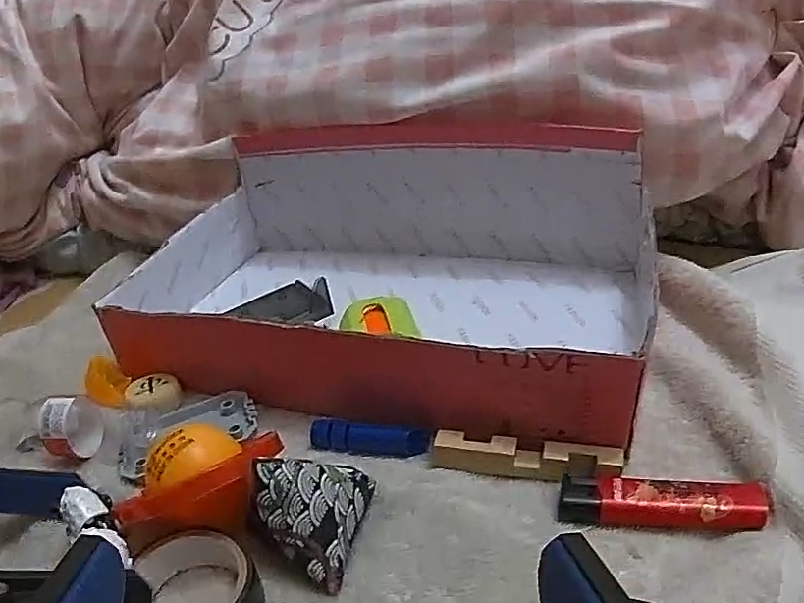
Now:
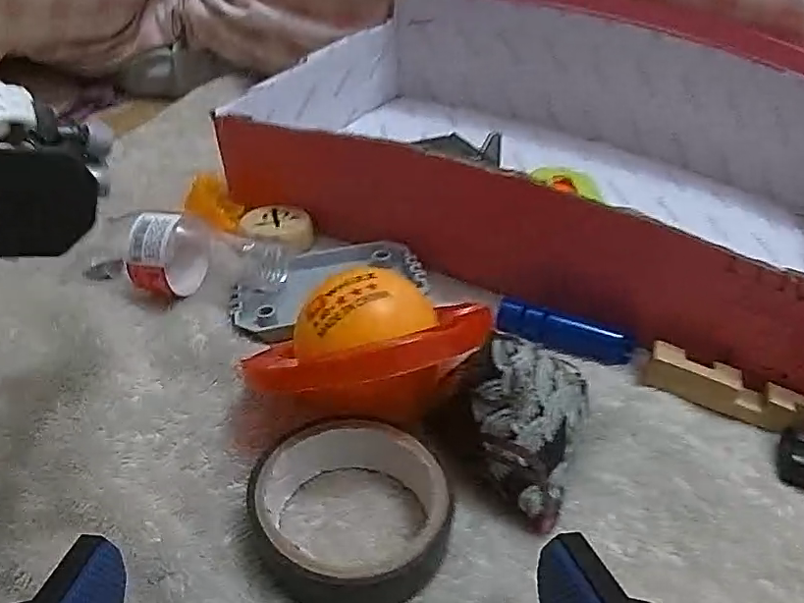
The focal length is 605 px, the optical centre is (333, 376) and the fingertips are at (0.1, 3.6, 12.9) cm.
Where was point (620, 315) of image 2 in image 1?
[418, 414]
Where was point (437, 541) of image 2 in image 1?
out of view
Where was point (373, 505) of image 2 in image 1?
[209, 589]
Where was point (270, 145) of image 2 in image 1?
[139, 329]
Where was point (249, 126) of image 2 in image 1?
[122, 315]
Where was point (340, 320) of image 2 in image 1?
[166, 467]
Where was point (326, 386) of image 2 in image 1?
[166, 511]
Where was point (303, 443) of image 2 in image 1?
[155, 552]
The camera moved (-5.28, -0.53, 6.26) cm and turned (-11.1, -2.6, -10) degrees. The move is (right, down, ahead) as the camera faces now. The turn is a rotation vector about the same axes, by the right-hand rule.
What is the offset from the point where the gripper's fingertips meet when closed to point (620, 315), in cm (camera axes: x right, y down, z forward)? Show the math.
In image 1: (418, 414)
Lens distortion: too large to triangulate
Depth by eye ≈ 19.0 cm
Right of the camera ≈ 9.8 cm
Down from the camera ≈ -2.1 cm
Offset = (right, down, depth) - fingertips = (9.8, -2.1, 19.0) - (0.1, 3.6, 12.9) = (9.7, -5.7, 6.1) cm
Between the fingers? no
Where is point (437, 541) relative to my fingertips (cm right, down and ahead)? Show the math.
In image 1: out of view, so can't triangulate
Depth by eye ≈ 12.8 cm
Right of the camera = (x - centre x) · depth / focal length = (437 - 333) · 12.8 / 605 = 2.2 cm
Down from the camera = (y - centre y) · depth / focal length = (541 - 376) · 12.8 / 605 = 3.5 cm
Offset = (right, down, depth) - fingertips = (2.2, 3.5, 12.8) - (0.1, 3.6, 12.9) = (2.1, -0.1, -0.1) cm
Between the fingers? maybe
